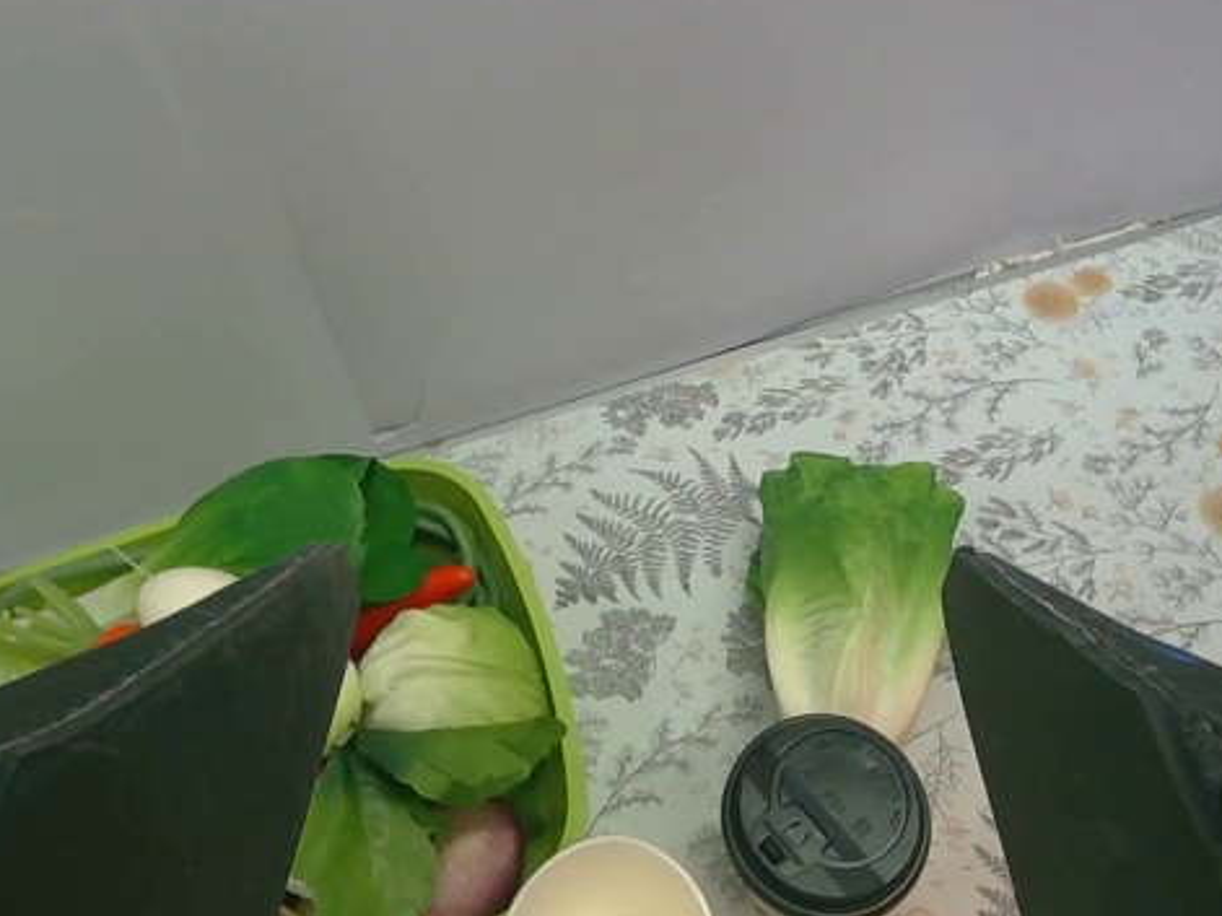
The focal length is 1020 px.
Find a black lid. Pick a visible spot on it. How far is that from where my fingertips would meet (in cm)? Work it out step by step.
Where the fingertips would meet: at (649, 573), depth ≈ 14.9 cm
Black lid: at (826, 803), depth ≈ 43.5 cm
Forward = object depth − fingertip depth = 43.5 − 14.9 = 28.6 cm
Right of the fingertips ≈ 7.3 cm
Down from the fingertips ≈ 13.3 cm
Distance = √(forward² + right² + down²) = √(28.6² + 7.3² + 13.3²) = 32.4 cm
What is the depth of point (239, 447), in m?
0.67
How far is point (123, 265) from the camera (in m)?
0.53
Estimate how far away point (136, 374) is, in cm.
59.2
